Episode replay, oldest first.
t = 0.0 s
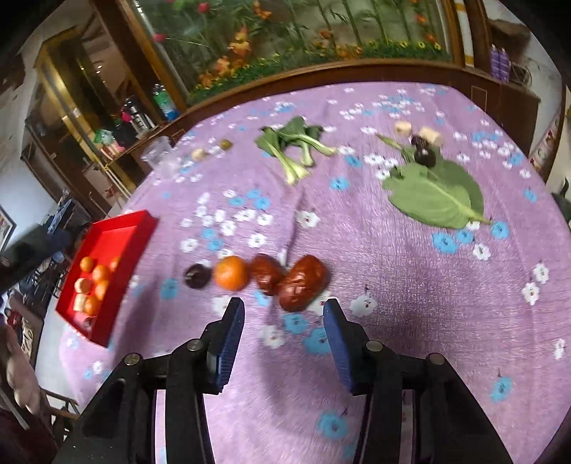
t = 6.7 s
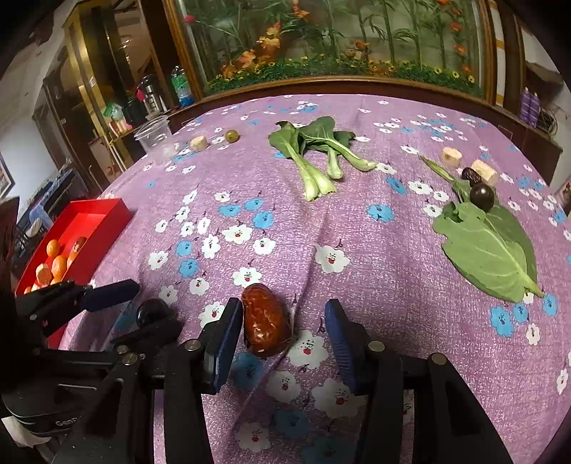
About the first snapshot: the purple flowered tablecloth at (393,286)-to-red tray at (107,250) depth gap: 0.19 meters
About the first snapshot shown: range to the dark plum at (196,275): 0.21 meters
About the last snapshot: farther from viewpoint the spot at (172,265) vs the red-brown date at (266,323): The spot at (172,265)
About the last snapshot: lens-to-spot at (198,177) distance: 0.28 meters
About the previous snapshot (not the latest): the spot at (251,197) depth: 0.28 meters
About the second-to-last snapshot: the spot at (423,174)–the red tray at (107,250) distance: 0.55 meters
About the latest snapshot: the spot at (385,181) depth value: 0.19 meters
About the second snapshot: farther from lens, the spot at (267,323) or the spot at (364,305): The spot at (364,305)
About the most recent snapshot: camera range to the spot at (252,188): 0.22 meters
